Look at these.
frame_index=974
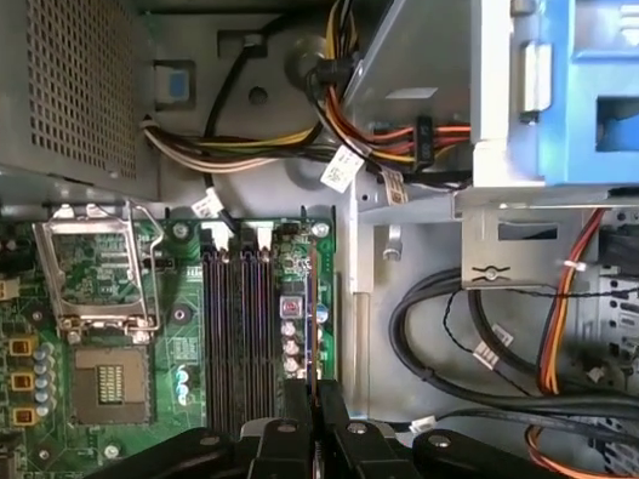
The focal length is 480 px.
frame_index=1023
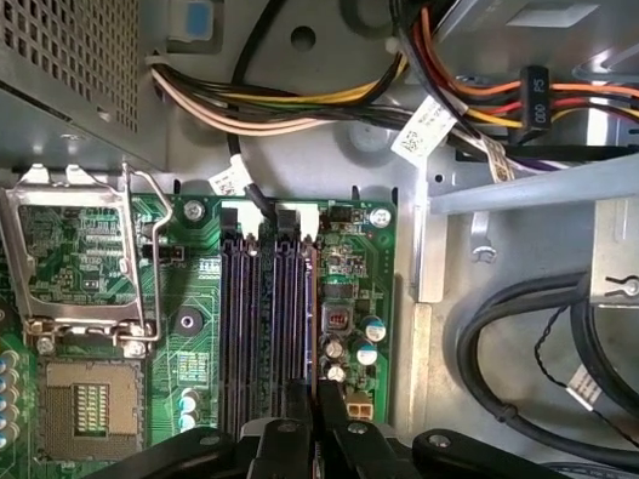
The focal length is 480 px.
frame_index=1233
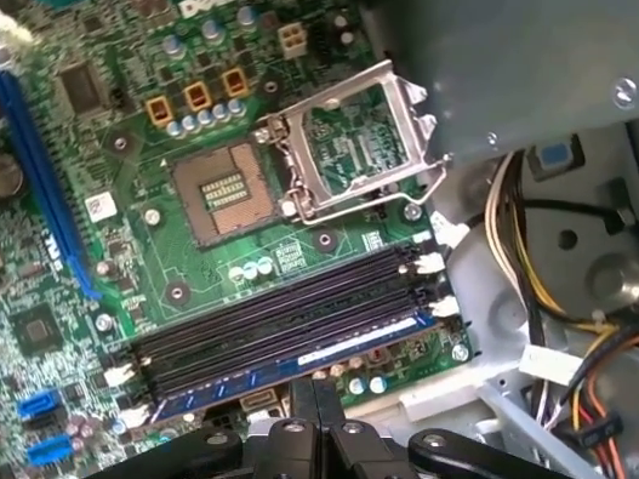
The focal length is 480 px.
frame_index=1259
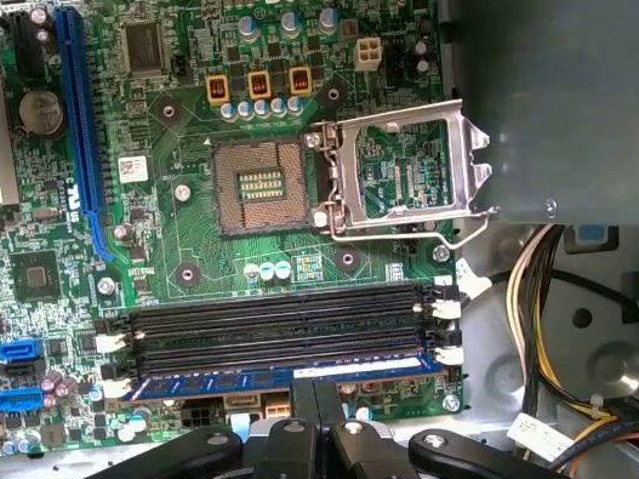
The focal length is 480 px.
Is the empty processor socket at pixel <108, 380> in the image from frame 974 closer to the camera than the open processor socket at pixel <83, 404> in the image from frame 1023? nope
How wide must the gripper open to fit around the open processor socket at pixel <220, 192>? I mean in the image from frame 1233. approximately 0.040 m
